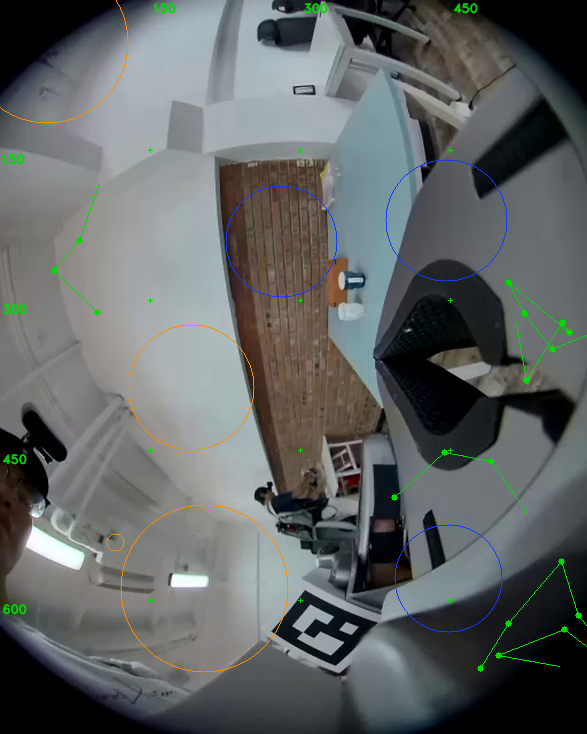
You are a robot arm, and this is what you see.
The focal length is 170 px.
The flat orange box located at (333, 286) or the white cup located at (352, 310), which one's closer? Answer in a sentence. The white cup is closest.
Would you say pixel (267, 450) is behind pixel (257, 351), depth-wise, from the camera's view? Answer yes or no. yes
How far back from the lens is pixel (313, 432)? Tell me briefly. Around 1.84 meters.
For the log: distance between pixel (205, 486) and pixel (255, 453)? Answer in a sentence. It's about 1.40 meters.
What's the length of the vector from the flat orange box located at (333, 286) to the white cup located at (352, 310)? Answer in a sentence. I get 0.22 meters.
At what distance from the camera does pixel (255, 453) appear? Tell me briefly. Looks like 1.77 meters.
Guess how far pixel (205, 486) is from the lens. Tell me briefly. About 2.21 meters from the camera.
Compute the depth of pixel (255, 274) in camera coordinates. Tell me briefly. 1.05 meters, roughly.
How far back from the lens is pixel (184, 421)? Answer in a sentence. The depth is 1.47 meters.
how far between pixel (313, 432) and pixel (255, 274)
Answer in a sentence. I get 1.65 meters.
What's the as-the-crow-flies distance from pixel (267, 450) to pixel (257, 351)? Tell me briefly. About 1.30 meters apart.
